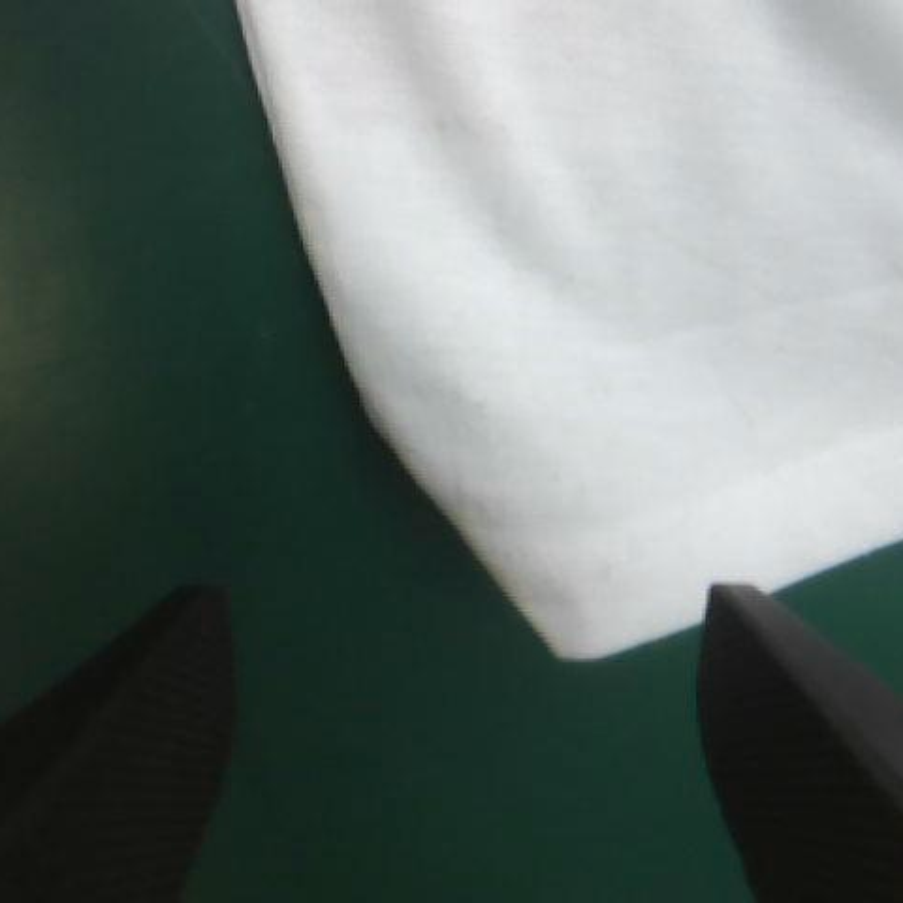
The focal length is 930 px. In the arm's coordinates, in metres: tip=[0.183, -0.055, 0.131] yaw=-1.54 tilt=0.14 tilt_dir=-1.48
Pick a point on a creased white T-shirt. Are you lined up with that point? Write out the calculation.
Creased white T-shirt: at (700, 283)
Spot straight below the gripper: (439, 510)
Gap right in the image ≈ 0.046 m
Gap up in the image ≈ 0.036 m
Image right, in the arm's axes = (cos(yaw), sin(yaw)) = (cos(-1.54), sin(-1.54)) = (0.031, -1.000)
Image up, in the arm's axes = (-sin(yaw), cos(yaw)) = (1.000, 0.031)
Move = gap right · image right + gap up · image up = 0.046 · (0.031, -1.000) + 0.036 · (1.000, 0.031) = (0.037, -0.045) m
Goal = tip + move = (0.183, -0.055) + (0.037, -0.045) = (0.220, -0.100) m
Length of the move = √(0.037² + (-0.045)²) = 0.058 m
Lined up (within 0.02 m)? 0.058 ≥ 0.02, so no
